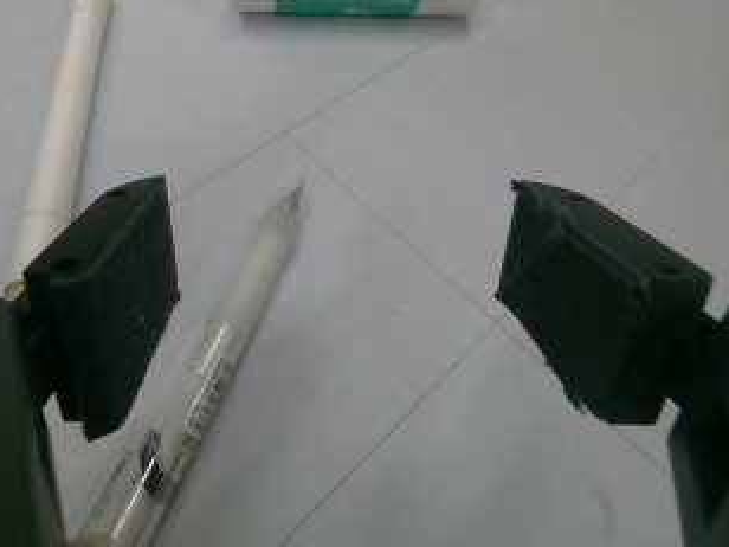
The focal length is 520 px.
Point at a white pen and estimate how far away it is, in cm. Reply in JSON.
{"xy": [48, 204], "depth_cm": 14.6}
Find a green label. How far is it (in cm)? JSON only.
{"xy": [351, 3], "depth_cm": 20.0}
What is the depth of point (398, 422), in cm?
13.2
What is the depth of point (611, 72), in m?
0.205
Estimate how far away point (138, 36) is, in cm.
19.6
